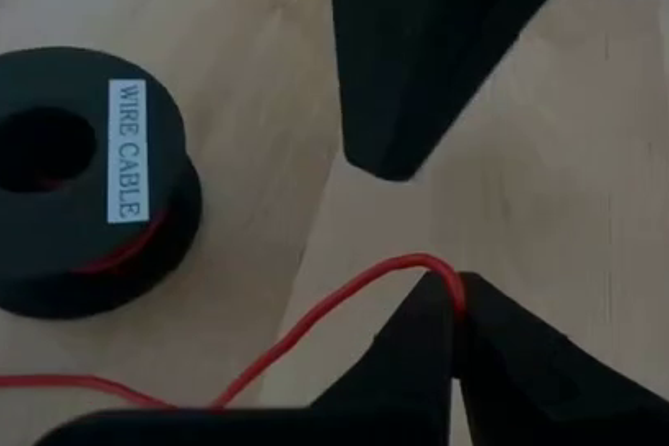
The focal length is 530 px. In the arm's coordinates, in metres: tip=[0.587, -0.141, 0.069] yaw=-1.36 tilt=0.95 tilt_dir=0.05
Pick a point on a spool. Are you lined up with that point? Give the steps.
Spool: pixel (17, 151)
Going straight down, the gripper lands at: (399, 374)
Error right in the picture ≈ -0.108 m
Error up in the picture ≈ 0.043 m
Picture right, in the arm's axes = (cos(yaw), sin(yaw)) = (cos(-1.36), sin(-1.36)) = (0.209, -0.978)
Picture up, in the arm's axes = (-sin(yaw), cos(yaw)) = (0.978, 0.209)
Move = error right × picture right + error up × picture up = -0.108 × (0.209, -0.978) + 0.043 × (0.978, 0.209) = (0.019, 0.115) m
Target = tip + move = (0.587, -0.141) + (0.019, 0.115) = (0.606, -0.026) m
Distance to move = √(0.019² + 0.115²) = 0.117 m
Lined up (within 0.02 m)? 0.117 ≥ 0.02, so no
